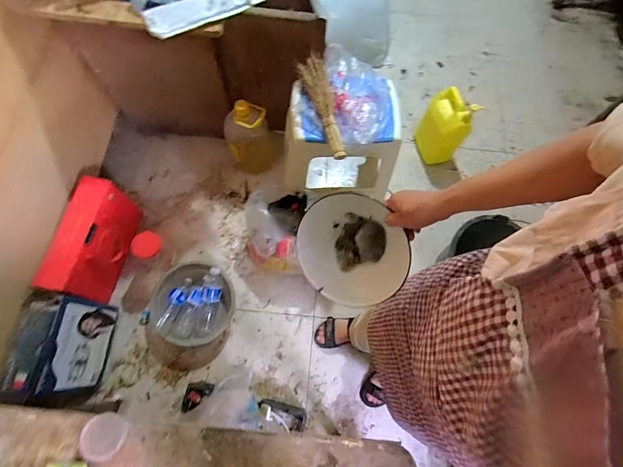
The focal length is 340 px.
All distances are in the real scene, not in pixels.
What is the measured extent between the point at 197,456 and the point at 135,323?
2.929ft

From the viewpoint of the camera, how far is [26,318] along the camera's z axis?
1.032m

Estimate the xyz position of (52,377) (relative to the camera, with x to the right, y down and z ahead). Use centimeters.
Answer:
(-76.6, 42.7, 102.1)

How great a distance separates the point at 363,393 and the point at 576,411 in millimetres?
1113

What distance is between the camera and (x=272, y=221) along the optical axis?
121.2 centimetres

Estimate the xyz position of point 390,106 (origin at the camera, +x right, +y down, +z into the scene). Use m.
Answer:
(0.242, -0.393, 1.063)

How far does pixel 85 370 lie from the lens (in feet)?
3.725

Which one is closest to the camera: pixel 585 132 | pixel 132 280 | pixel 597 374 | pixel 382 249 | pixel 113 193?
pixel 597 374

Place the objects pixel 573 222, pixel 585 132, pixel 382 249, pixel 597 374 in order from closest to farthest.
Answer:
pixel 597 374
pixel 573 222
pixel 585 132
pixel 382 249

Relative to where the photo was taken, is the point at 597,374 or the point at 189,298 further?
the point at 189,298

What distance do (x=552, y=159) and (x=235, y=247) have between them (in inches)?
45.14

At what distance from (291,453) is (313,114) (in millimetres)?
859

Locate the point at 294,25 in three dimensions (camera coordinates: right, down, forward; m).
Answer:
(-0.049, -0.608, 1.005)

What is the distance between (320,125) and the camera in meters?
1.027

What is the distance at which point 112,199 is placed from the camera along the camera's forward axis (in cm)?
118.5

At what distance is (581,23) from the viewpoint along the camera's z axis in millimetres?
2076

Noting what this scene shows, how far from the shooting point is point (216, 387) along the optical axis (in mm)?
1047

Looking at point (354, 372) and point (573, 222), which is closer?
point (573, 222)

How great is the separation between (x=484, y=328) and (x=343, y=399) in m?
1.070

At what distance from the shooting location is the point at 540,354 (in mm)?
230

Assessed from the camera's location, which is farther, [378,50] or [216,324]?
[378,50]

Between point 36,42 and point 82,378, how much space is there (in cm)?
102.7

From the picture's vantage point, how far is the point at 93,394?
1.194 m
